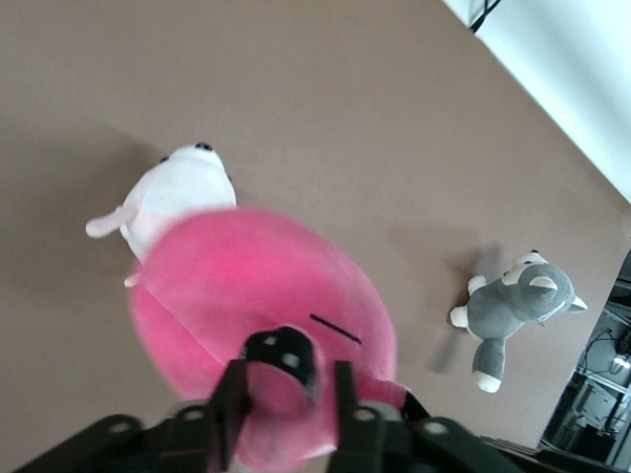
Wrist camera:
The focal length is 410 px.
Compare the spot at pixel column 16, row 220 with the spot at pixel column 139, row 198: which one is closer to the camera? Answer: The spot at pixel column 139, row 198 is nearer the lens.
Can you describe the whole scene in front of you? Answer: I see a plain brownish surface with three soft toys on it: a big pink one close to my black gripper, a white one partly hidden behind it, and a grey and white one off to the right. The pink toy is right by my gripper's fingers. Beyond the surface's edge there is a bright pale area at the top right and some dark clutter with cables at the lower right.
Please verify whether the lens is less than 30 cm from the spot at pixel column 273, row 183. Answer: Nope.
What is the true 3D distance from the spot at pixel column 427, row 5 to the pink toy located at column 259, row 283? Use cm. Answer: 62.0 cm or so.
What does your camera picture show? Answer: It shows my black gripper close to a pink plush toy, with a white plush and a grey plush also lying on a brownish surface.
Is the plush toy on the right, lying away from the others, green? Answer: No, it's grey and white.
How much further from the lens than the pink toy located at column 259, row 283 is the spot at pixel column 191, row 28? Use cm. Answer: About 30.2 cm further away.
